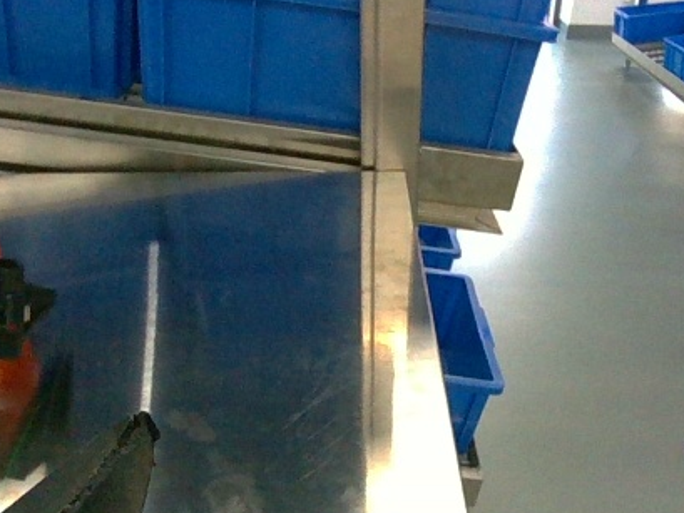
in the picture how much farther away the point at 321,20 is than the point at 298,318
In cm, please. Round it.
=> 25
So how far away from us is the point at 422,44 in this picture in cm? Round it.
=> 68
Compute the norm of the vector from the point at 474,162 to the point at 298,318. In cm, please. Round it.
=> 39
